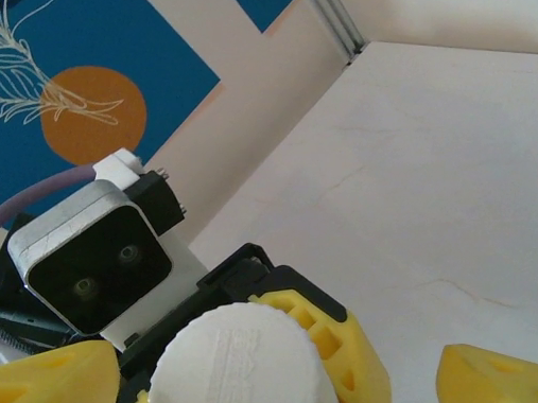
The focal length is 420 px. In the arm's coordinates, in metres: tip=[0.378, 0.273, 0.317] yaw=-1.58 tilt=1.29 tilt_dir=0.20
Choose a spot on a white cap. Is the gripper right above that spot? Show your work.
White cap: at (242, 396)
Going straight down, the gripper lands at: (277, 362)
Offset right in the image ≈ -0.005 m
Offset up in the image ≈ -0.008 m
Image right, in the arm's axes = (cos(yaw), sin(yaw)) = (cos(-1.58), sin(-1.58)) = (-0.009, -1.000)
Image up, in the arm's axes = (-sin(yaw), cos(yaw)) = (1.000, -0.009)
Move = offset right · image right + offset up · image up = -0.005 · (-0.009, -1.000) + (-0.008) · (1.000, -0.009) = (-0.008, 0.005) m
New position = tip + move = (0.378, 0.273) + (-0.008, 0.005) = (0.370, 0.278) m
Length of the move = √((-0.008)² + 0.005²) = 0.009 m
Lined up (within 0.02 m)? 0.009 < 0.02, so yes
